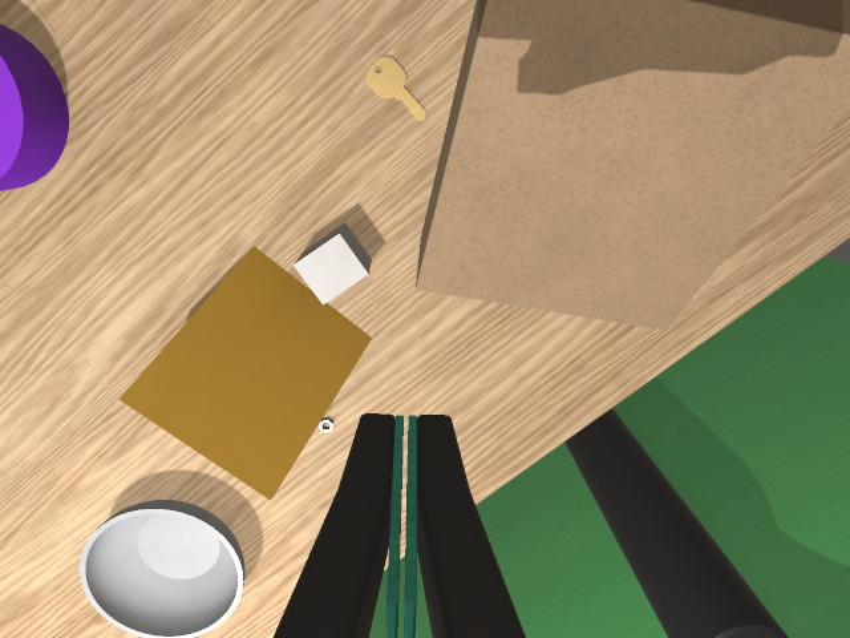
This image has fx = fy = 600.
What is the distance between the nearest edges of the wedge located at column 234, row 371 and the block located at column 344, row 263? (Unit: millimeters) 10
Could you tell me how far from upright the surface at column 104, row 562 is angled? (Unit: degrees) 31
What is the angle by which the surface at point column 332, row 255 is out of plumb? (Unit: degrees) 90
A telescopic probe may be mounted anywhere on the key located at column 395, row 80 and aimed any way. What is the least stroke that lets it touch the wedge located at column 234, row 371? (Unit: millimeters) 127
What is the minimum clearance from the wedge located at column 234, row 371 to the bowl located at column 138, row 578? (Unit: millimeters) 79
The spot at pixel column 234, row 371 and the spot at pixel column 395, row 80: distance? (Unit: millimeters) 204
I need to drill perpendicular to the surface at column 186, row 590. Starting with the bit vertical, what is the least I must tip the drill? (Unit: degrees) 38
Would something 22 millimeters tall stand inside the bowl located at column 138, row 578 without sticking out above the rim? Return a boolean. true
